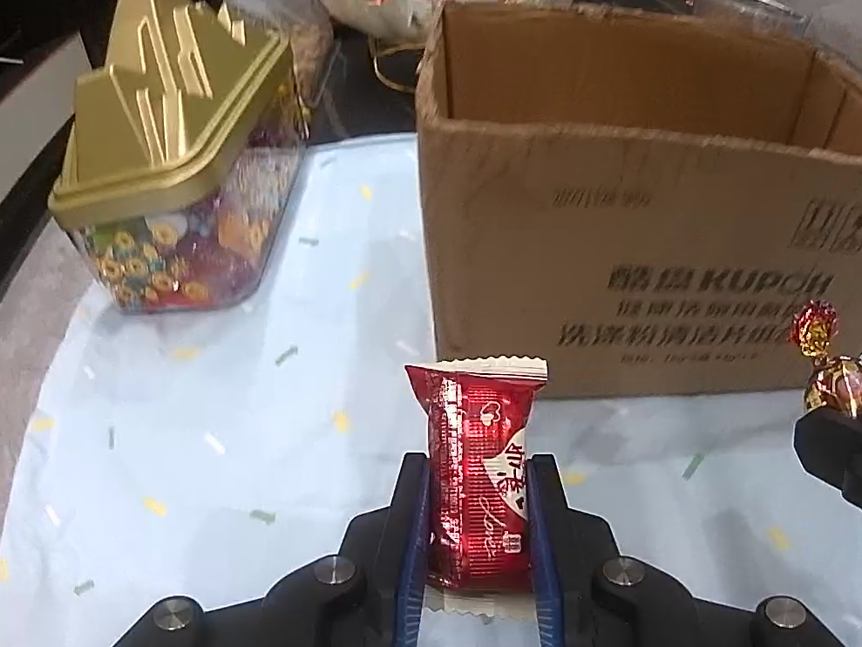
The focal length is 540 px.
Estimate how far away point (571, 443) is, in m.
0.250
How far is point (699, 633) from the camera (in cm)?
6.2
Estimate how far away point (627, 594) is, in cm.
7.2
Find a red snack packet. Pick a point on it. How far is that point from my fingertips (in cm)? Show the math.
Where the fingertips would meet: pixel (476, 474), depth ~ 13.1 cm
Red snack packet: pixel (482, 466), depth ~ 10.8 cm
Forward = object depth - fingertip depth = 10.8 - 13.1 = -2.3 cm
Right of the fingertips ~ 0.1 cm
Down from the fingertips ~ -0.8 cm
Total distance = sqrt(forward**2 + right**2 + down**2) = sqrt((-2.3)**2 + 0.1**2 + (-0.8)**2) = 2.4 cm
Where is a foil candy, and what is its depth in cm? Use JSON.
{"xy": [838, 384], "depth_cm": 11.6}
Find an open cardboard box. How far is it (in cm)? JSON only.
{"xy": [659, 231], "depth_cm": 17.6}
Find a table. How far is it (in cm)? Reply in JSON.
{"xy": [179, 440], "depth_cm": 25.0}
